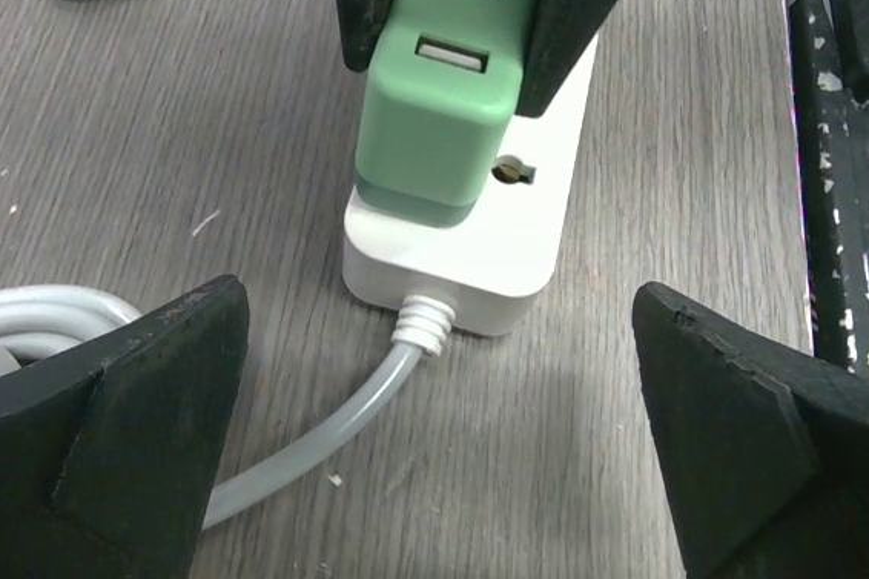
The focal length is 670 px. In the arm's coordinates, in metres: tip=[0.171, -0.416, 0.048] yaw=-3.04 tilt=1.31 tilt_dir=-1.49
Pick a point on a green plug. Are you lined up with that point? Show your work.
Green plug: at (444, 80)
Where the gripper would land if it went straight down: (438, 301)
Error right in the picture: about -0.004 m
Error up in the picture: about 0.020 m
Picture right, in the arm's axes = (cos(yaw), sin(yaw)) = (cos(-3.04), sin(-3.04)) = (-0.995, -0.101)
Picture up, in the arm's axes = (-sin(yaw), cos(yaw)) = (0.101, -0.995)
Move = error right * picture right + error up * picture up = -0.004 * (-0.995, -0.101) + 0.020 * (0.101, -0.995) = (0.006, -0.019) m
Goal = tip + move = (0.171, -0.416) + (0.006, -0.019) = (0.177, -0.435) m
Length of the move = sqrt(0.006^2 + (-0.019)^2) = 0.01992 m
Lined up (within 0.02 m)? 0.01992 < 0.02, so yes
